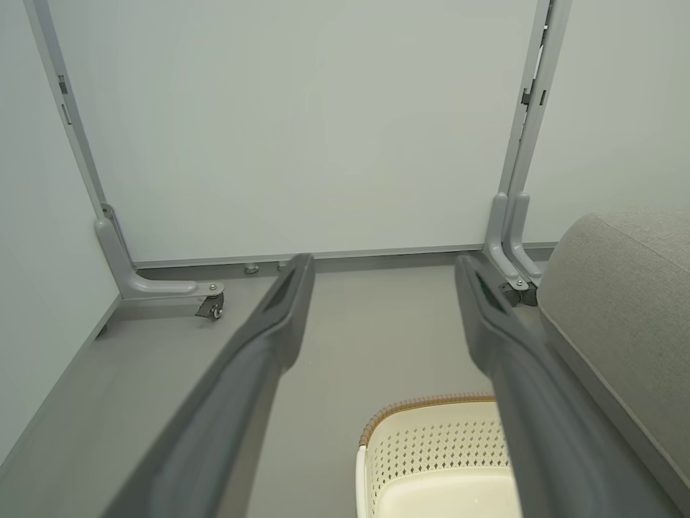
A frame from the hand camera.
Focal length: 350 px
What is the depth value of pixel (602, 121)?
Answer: Approx. 82.9 centimetres
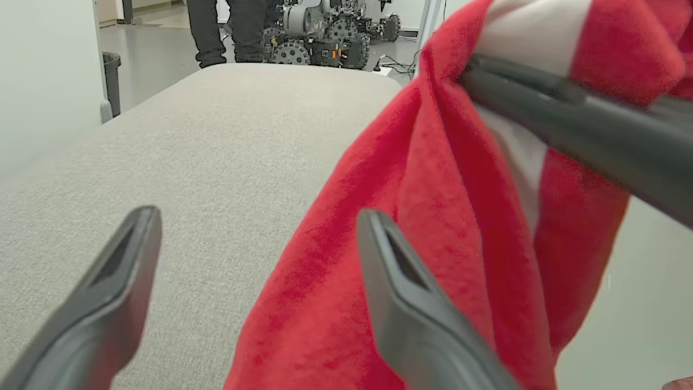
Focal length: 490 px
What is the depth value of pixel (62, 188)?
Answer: Approx. 49.6 centimetres
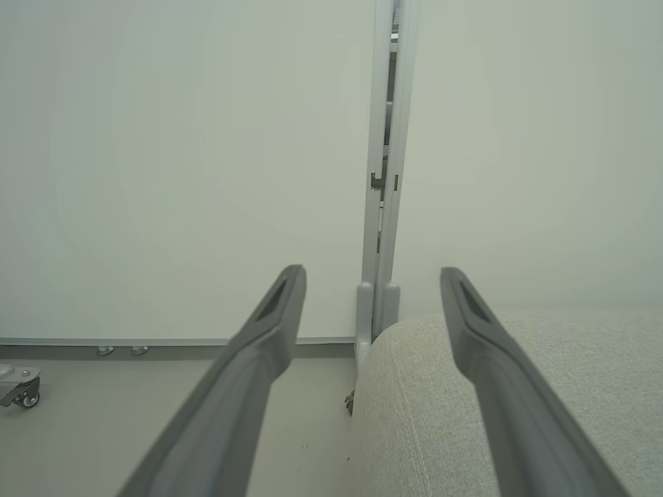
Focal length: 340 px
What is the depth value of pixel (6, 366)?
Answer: Approx. 75.5 centimetres
